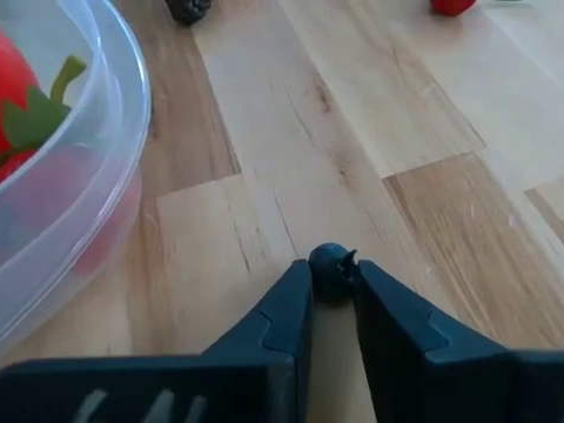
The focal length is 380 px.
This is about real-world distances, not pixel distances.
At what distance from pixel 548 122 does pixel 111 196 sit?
0.15m

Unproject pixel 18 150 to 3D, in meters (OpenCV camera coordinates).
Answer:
(-0.066, -0.015, 0.098)

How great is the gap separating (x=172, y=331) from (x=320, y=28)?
0.14 metres

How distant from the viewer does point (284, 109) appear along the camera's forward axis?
0.14 m

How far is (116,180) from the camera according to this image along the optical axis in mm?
84

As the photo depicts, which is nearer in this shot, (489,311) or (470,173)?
(489,311)

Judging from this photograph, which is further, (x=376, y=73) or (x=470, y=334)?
(x=376, y=73)

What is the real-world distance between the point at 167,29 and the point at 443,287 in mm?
155

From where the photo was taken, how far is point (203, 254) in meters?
0.11

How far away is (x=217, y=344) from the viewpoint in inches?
2.48

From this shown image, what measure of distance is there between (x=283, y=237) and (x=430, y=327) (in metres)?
0.06

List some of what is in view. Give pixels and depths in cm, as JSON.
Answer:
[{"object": "tiny dark berry", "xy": [328, 259], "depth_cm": 10.7}]

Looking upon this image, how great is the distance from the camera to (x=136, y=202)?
4.70 inches

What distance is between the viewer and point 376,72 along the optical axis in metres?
0.15

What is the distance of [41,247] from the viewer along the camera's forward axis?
0.231 feet

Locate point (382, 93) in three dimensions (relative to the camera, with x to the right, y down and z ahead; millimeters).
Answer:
(40, -46, 148)

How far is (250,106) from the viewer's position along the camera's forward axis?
0.477 feet
